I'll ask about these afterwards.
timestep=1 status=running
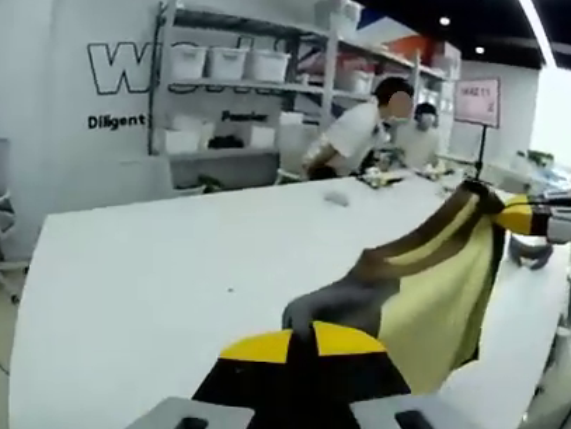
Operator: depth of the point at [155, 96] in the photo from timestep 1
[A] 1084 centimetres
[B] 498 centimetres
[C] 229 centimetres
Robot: [C]
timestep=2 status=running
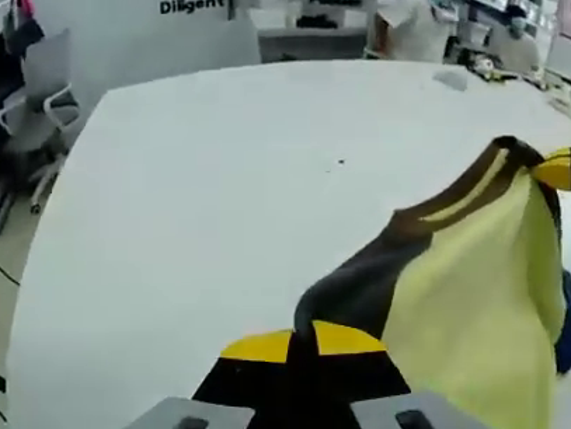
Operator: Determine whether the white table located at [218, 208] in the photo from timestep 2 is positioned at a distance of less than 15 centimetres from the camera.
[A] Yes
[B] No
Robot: [B]
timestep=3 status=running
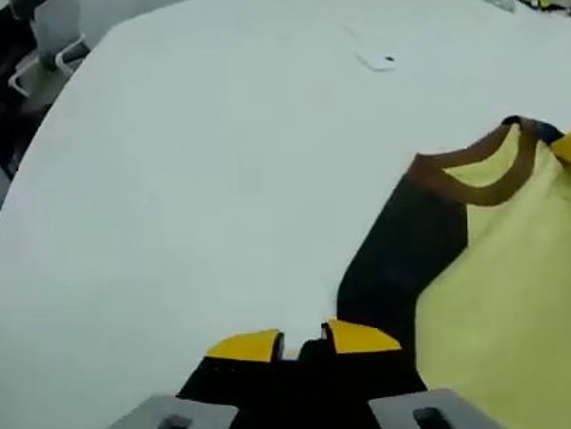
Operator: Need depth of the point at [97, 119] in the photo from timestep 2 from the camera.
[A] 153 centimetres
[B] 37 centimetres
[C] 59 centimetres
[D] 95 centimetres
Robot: [C]
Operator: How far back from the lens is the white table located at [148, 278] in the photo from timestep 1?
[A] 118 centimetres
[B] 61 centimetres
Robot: [B]
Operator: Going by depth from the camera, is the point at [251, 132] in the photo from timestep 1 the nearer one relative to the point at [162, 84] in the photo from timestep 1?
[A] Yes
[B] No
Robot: [B]
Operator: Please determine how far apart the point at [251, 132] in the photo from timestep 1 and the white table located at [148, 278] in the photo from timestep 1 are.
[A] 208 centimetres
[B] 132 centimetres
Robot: [A]
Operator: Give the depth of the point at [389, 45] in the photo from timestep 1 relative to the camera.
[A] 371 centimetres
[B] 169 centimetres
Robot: [A]
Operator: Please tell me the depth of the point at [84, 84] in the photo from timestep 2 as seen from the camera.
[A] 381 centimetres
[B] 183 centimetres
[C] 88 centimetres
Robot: [B]
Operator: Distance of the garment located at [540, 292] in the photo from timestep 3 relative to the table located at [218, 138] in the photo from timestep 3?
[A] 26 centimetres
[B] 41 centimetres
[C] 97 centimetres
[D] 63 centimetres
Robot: [A]
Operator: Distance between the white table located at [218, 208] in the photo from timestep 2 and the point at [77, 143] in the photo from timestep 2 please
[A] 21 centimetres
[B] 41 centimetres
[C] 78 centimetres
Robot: [B]
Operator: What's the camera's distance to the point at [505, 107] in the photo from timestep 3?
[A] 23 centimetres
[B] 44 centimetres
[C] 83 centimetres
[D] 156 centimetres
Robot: [A]
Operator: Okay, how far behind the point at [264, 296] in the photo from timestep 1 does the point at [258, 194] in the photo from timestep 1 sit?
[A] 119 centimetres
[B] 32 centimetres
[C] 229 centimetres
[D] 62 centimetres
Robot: [D]
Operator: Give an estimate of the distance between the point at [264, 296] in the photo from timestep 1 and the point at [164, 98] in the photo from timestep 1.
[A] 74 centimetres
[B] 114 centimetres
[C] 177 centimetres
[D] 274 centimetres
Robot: [C]
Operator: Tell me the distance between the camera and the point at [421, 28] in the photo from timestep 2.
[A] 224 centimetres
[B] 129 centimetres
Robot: [B]
